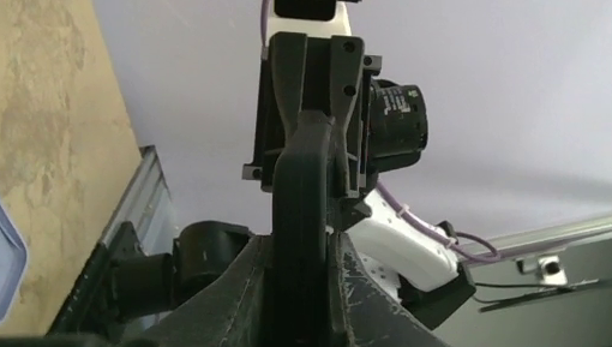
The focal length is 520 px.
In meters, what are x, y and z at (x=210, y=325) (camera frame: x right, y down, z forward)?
(-0.015, 0.024, 0.082)

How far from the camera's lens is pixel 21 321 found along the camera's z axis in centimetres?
40.8

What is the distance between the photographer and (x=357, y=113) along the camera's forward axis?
32.1cm

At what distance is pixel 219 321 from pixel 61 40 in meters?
0.568

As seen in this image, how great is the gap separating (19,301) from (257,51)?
1.517ft

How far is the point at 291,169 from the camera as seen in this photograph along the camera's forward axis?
110 mm

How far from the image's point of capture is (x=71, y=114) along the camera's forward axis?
0.556 m

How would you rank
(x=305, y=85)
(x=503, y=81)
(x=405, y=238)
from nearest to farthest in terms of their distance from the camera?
1. (x=305, y=85)
2. (x=405, y=238)
3. (x=503, y=81)

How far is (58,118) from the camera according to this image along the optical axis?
0.525m

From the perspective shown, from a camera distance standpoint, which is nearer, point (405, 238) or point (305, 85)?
point (305, 85)

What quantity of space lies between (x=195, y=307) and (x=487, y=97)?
2.571ft

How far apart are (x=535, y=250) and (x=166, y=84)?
2.260 ft

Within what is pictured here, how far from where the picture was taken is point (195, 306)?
0.302 ft

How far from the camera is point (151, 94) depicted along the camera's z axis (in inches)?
30.21

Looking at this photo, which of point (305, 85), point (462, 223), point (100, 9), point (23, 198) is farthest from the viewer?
point (462, 223)

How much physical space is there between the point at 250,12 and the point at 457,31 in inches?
12.01

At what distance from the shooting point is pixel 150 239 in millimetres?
721

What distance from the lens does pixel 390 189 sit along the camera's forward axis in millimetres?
863

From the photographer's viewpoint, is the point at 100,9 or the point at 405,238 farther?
the point at 100,9

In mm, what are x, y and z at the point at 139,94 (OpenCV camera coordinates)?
(-244, -117, 766)

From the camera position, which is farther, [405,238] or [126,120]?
[126,120]

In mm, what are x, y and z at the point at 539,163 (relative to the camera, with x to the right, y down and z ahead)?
(397, -16, 857)

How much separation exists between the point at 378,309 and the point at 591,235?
96.5 cm
